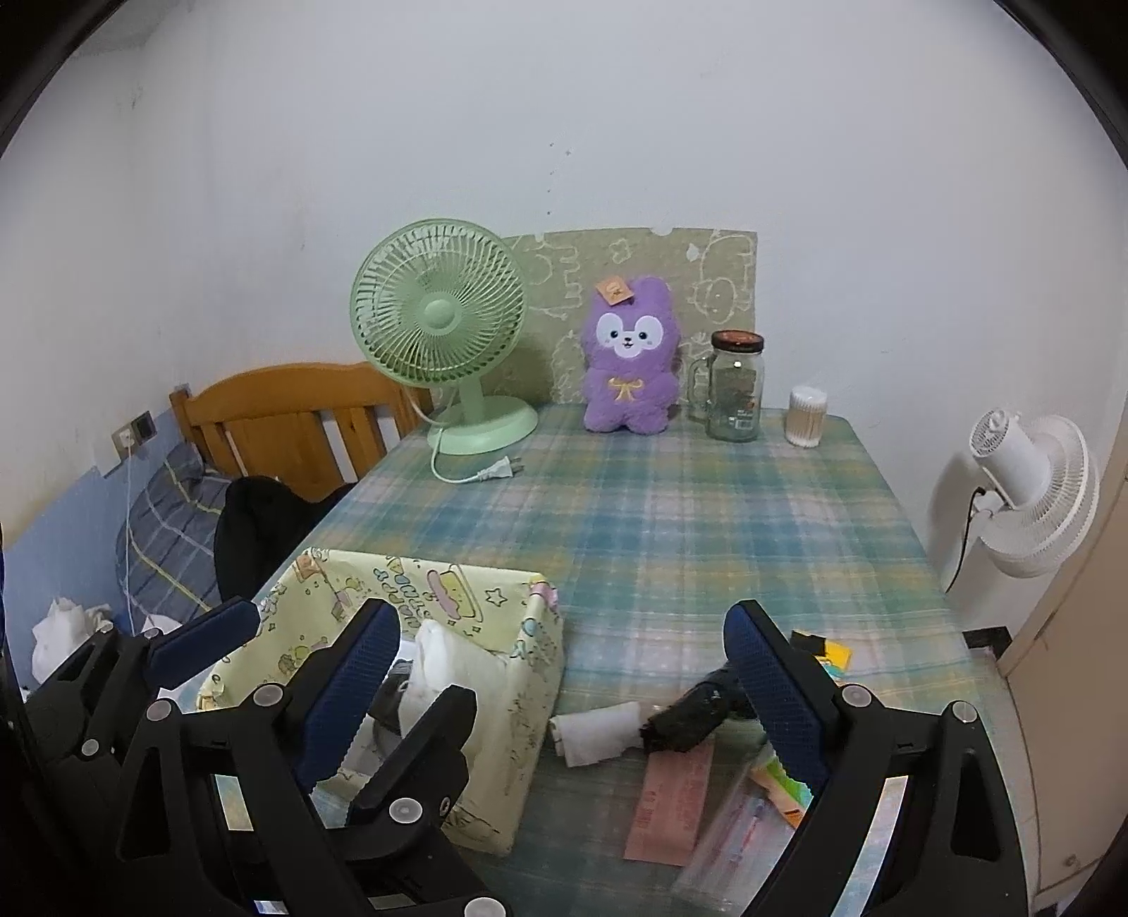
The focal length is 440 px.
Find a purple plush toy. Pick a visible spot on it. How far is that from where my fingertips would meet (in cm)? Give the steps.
Where the fingertips would meet: pixel (564, 605), depth ≈ 12.9 cm
Purple plush toy: pixel (632, 338), depth ≈ 55.3 cm
Ahead = object depth − fingertip depth = 55.3 − 12.9 = 42.4 cm
Right of the fingertips ≈ 9.5 cm
Down from the fingertips ≈ -23.2 cm
Total distance = √(ahead² + right² + down²) = √(42.4² + 9.5² + (-23.2)²) = 49.3 cm
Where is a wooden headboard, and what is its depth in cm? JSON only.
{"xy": [256, 422], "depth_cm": 88.0}
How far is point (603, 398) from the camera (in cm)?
58.4
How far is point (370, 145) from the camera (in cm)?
51.1
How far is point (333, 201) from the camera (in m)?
0.576
